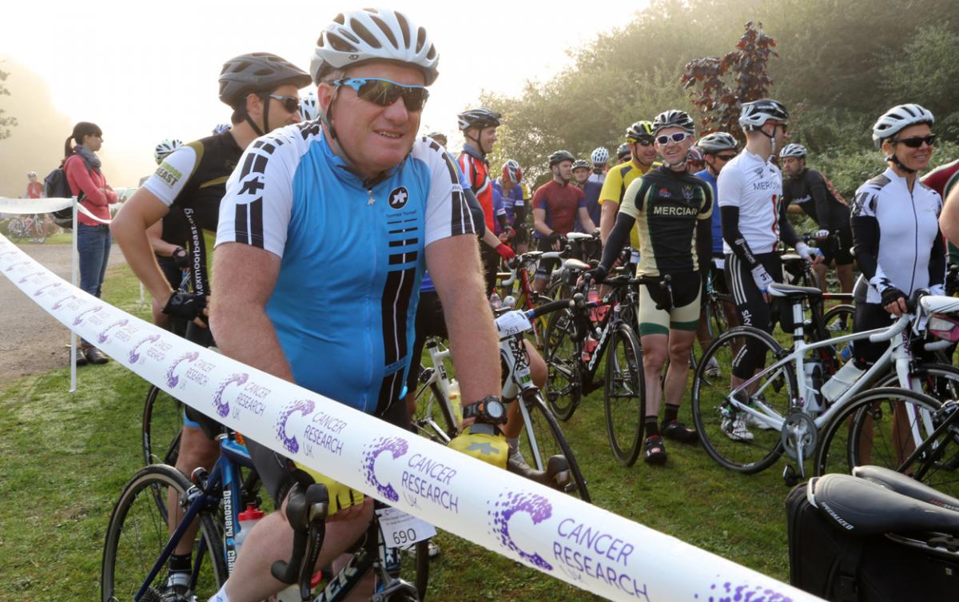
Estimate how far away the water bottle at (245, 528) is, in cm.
259.2
